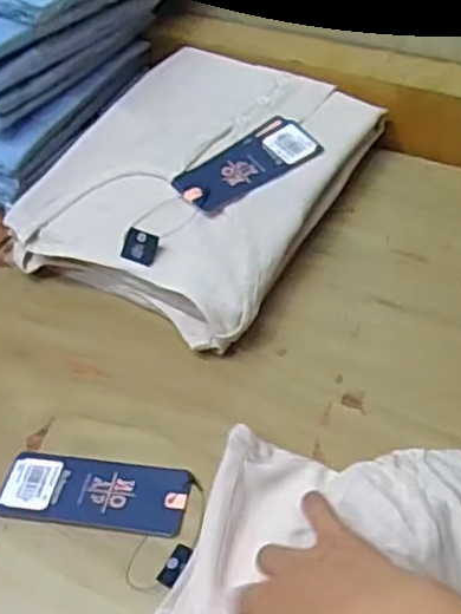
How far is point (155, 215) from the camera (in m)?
0.576
